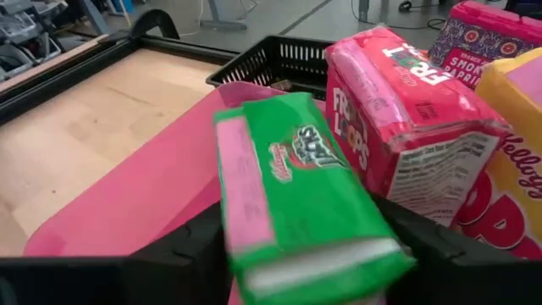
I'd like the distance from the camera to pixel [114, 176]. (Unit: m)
0.182 m.
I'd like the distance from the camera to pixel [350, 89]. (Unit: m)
0.104 m.
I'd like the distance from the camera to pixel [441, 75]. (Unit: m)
0.095 m.
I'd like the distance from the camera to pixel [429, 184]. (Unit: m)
0.094 m.
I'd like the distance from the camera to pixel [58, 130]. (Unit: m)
0.363 m.
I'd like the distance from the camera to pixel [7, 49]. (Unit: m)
1.542 m.
